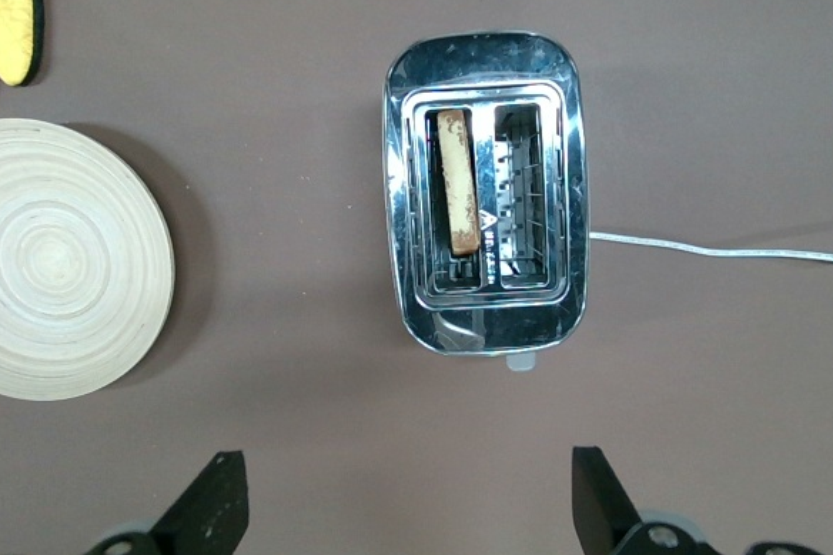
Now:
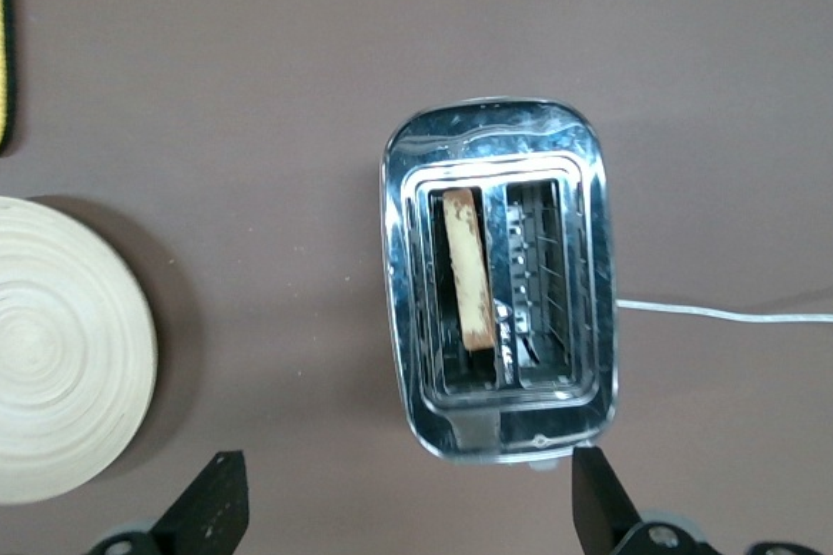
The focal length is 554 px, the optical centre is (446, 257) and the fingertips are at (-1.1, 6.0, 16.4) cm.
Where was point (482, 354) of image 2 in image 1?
[469, 260]
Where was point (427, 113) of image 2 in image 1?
[425, 41]
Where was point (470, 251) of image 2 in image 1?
[460, 159]
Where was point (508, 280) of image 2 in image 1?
[494, 194]
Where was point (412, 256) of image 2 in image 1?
[409, 170]
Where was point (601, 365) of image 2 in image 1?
[572, 270]
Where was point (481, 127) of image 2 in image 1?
[473, 55]
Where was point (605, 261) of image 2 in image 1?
[579, 178]
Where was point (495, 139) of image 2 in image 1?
[485, 66]
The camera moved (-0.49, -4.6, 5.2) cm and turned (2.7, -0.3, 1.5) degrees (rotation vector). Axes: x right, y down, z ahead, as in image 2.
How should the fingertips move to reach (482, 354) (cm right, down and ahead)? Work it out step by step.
Match in image 1: (469, 260)
Lens distortion: small
With the camera's turn undone = (469, 260) rotated by (-2.7, 0.3, -1.5) degrees = (472, 285)
Disparity in y = 285 - 354 = -69 px
Pixels from centre = 285 - 257 = 28 px
Depth = (focal length · move down - pixels from centre · move ahead) / disparity = (554 · (-4.6) - 28 · 5.2) / (-69) = (-2548.4 - 145.6) / (-69) = -2694 / (-69) = 39.0 cm
Right of the camera = (x - centre x) · depth / focal length = (482 - 446) · 39.0 / 554 = 2.5 cm
Down from the camera = (y - centre y) · depth / focal length = (354 - 257) · 39.0 / 554 = 6.8 cm
From the fingertips = (right, down, depth) - fingertips = (2.5, 6.8, 39.0) - (-1.1, 6.0, 16.4) = (3.6, 0.8, 22.6) cm
Between the fingers? no
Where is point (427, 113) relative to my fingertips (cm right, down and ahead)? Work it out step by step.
Match in image 1: (425, 41)
Lens distortion: small
With the camera's turn undone = (425, 41) rotated by (-2.7, 0.3, -1.5) degrees = (423, 71)
Disparity in y = 71 - 113 = -42 px
Pixels from centre = 71 - 257 = -186 px
Depth = (focal length · move down - pixels from centre · move ahead) / disparity = (554 · (-4.6) - (-186) · 5.2) / (-42) = (-2548.4 - (-967.2)) / (-42) = -1581.2 / (-42) = 37.6 cm
Right of the camera = (x - centre x) · depth / focal length = (427 - 446) · 37.6 / 554 = -1.3 cm
Down from the camera = (y - centre y) · depth / focal length = (113 - 257) · 37.6 / 554 = -9.8 cm
From the fingertips = (right, down, depth) - fingertips = (-1.3, -9.8, 37.6) - (-1.1, 6.0, 16.4) = (-0.2, -15.8, 21.2) cm
Between the fingers? no
